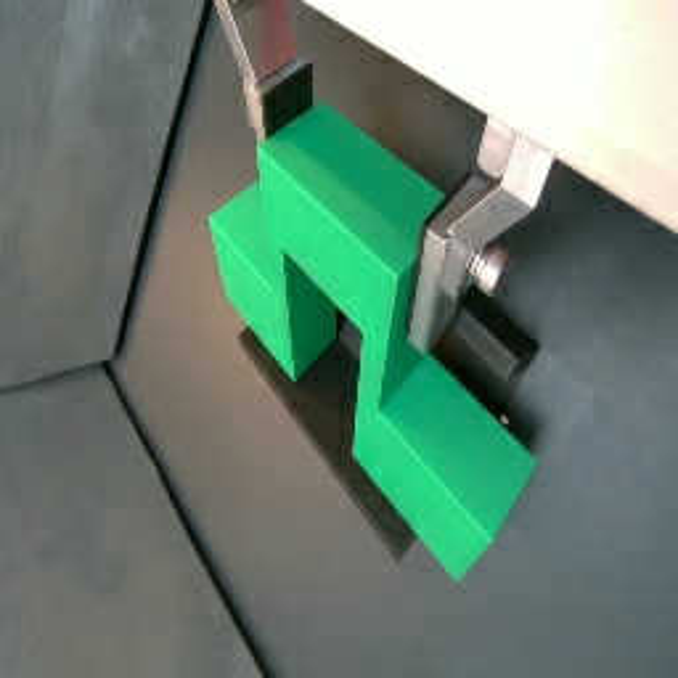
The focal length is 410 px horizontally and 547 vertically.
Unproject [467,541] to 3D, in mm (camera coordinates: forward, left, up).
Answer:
(146, -48, -54)

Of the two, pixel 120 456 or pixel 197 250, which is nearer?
pixel 197 250

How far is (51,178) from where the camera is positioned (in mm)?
309

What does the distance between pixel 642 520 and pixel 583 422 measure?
3.3 centimetres

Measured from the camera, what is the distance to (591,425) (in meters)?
0.167

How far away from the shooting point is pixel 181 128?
30.6cm

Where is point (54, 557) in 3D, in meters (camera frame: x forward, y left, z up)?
(0.312, 0.211, -0.125)

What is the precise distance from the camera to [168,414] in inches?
13.13

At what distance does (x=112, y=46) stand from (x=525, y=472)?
31.8 cm

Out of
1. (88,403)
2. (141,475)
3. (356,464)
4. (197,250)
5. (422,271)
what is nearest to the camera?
(422,271)

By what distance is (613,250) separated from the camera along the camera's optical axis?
0.526 ft

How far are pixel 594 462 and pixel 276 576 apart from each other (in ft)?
0.643

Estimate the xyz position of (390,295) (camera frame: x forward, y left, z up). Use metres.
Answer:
(0.119, -0.017, 0.009)

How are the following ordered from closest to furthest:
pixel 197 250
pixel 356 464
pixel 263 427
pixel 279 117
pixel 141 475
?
pixel 279 117 → pixel 356 464 → pixel 263 427 → pixel 197 250 → pixel 141 475

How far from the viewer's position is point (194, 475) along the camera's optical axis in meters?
0.318

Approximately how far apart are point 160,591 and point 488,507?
257 mm

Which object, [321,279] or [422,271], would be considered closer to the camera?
[422,271]

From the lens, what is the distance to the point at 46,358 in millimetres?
363

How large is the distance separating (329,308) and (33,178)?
25.8cm

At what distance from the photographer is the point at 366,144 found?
14.3 cm

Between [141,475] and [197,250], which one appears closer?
[197,250]

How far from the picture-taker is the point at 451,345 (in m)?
0.190

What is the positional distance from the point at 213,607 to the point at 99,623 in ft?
0.268
